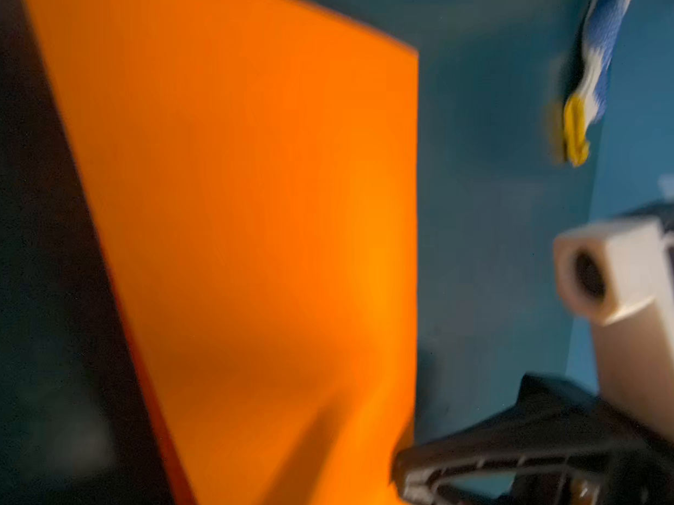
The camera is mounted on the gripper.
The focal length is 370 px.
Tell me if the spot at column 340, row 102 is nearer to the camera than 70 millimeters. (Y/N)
N
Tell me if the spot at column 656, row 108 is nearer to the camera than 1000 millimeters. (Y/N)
Y
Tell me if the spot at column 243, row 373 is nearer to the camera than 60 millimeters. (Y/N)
N
